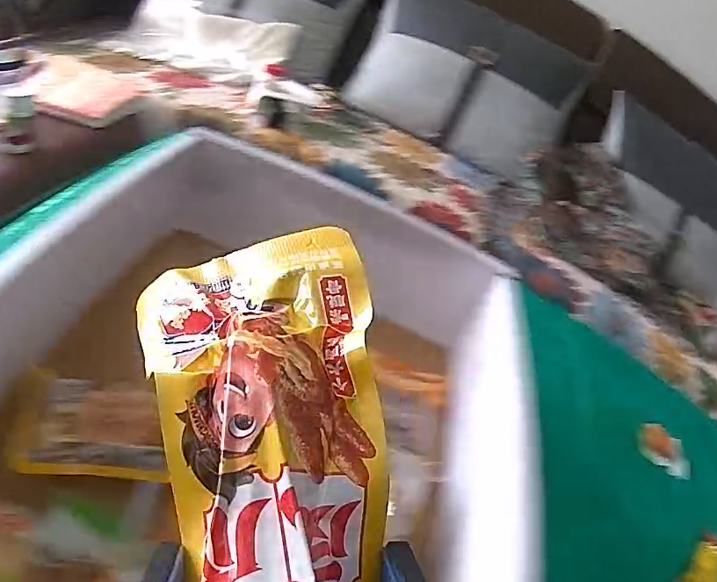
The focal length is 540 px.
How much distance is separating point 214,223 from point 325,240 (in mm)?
378

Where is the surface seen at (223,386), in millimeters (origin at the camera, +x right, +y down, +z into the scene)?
(-28, 20, 109)

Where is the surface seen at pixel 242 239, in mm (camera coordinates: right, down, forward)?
(-106, -50, 501)

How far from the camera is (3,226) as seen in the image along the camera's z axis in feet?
1.994

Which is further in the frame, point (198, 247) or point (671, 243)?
point (671, 243)

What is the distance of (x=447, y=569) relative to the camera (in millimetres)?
293

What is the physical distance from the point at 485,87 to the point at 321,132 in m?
0.484

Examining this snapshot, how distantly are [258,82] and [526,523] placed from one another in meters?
1.066

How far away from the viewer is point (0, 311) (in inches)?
9.99

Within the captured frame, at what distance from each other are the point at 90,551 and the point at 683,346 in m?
1.295

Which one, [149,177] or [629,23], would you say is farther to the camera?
[629,23]

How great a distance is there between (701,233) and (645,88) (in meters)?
0.438

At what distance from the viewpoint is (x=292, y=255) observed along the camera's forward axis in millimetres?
140

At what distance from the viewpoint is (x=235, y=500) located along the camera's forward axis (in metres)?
0.097

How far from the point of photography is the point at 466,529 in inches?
11.90

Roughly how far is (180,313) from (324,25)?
141.7 centimetres

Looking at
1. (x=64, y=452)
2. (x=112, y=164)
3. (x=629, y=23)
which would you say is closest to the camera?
(x=64, y=452)

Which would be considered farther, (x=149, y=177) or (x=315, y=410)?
(x=149, y=177)

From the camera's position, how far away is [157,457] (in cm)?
27.8

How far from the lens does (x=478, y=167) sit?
136.4 centimetres

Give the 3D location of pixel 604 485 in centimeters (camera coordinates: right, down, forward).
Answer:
(24.9, 17.5, 47.2)

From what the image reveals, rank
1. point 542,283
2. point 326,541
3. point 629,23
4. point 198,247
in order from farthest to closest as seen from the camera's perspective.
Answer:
1. point 629,23
2. point 542,283
3. point 198,247
4. point 326,541

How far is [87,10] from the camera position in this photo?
1306mm
